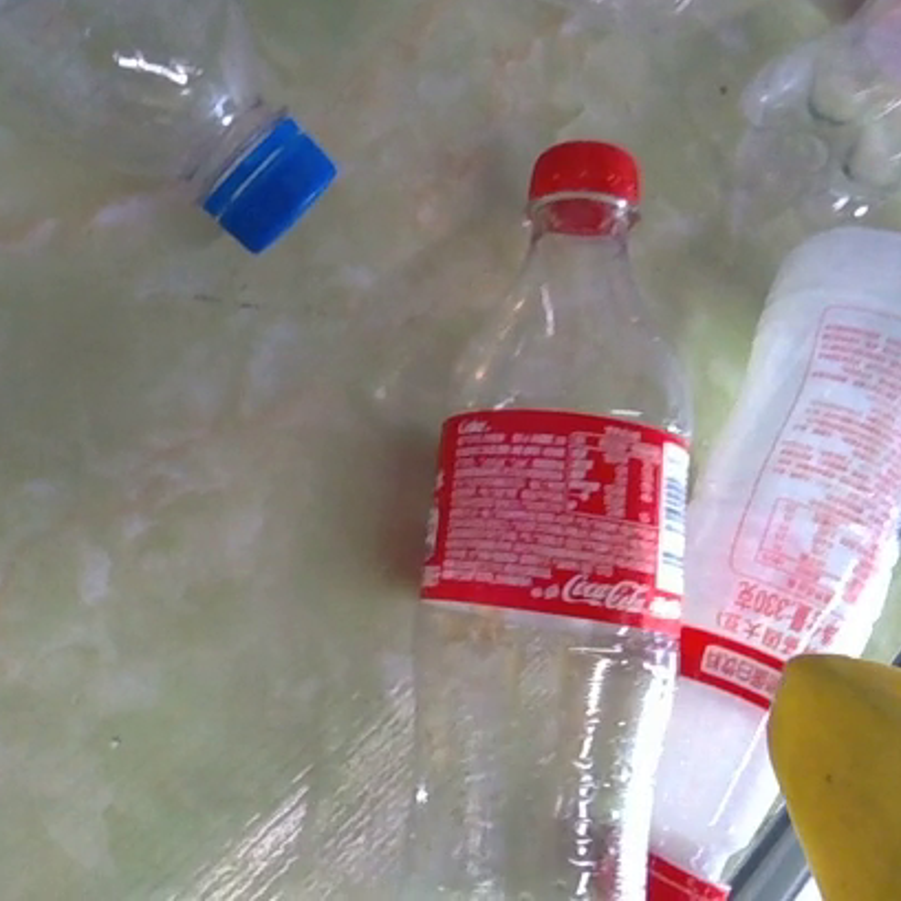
If the gripper must move away from the Coca-Cola bottle at pixel [551, 587], should it shift left or right in this view?
left
From the wrist camera's view, on which side of the gripper, right or left, could another object sit without sharing the Coca-Cola bottle at pixel [551, 587]'s side?
left
